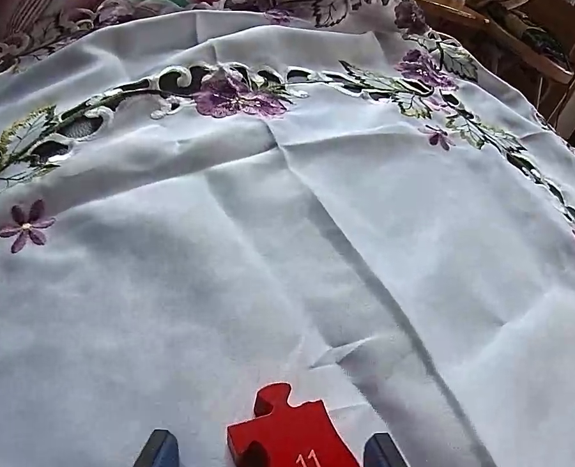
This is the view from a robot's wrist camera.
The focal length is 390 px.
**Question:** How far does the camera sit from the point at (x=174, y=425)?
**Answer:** 11.3 cm

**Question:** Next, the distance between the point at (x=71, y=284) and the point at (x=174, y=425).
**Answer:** 7.4 cm

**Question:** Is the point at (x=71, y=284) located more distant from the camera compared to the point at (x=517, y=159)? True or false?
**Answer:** false

